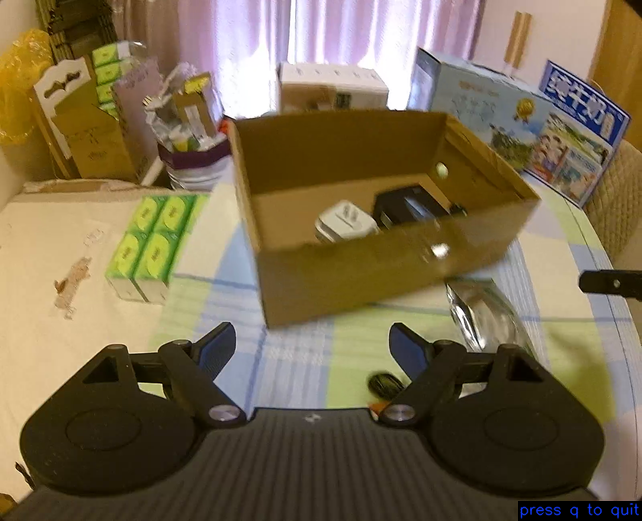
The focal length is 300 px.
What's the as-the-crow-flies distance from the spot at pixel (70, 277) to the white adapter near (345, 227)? 741mm.
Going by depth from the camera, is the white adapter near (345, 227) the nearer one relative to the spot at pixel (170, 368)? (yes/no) No.
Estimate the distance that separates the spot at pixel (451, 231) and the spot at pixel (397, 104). 1294mm.
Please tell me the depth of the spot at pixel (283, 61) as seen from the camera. 1160mm.
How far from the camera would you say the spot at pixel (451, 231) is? 247mm.
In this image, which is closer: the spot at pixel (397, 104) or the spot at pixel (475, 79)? The spot at pixel (475, 79).
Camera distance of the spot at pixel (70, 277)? 606mm.
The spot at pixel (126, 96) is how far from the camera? 728mm.
